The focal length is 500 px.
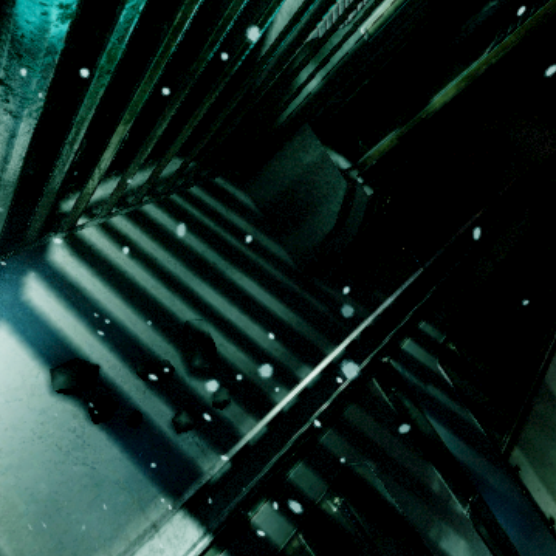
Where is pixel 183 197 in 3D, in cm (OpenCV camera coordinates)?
(-44, -39, 248)

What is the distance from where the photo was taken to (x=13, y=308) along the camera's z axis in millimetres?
1893

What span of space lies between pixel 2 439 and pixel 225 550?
0.90m

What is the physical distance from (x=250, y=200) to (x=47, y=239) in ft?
3.49

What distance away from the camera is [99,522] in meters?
1.76

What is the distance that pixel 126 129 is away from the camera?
5.00 feet

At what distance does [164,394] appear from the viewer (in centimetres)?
206

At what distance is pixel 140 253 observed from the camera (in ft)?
7.36

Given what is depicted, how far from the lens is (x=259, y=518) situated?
81.0 inches

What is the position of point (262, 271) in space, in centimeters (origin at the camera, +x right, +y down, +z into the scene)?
(-7, -3, 257)

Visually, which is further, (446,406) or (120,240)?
(446,406)

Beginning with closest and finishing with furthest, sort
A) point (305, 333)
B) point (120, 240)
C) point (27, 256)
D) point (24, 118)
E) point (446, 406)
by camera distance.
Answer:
point (24, 118), point (27, 256), point (120, 240), point (305, 333), point (446, 406)

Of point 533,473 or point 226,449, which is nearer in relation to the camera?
point 226,449

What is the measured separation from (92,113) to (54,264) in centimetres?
88

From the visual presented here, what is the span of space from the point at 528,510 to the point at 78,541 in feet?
8.80

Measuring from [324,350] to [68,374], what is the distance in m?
1.24

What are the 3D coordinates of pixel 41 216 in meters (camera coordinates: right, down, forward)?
(-0.77, -0.20, 1.74)

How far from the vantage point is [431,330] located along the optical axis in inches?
124

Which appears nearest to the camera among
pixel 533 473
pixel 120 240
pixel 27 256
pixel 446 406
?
pixel 27 256

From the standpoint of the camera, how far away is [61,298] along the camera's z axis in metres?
1.99

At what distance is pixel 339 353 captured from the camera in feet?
8.66

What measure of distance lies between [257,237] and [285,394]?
32.5 inches

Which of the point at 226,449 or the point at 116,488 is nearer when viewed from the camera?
the point at 116,488
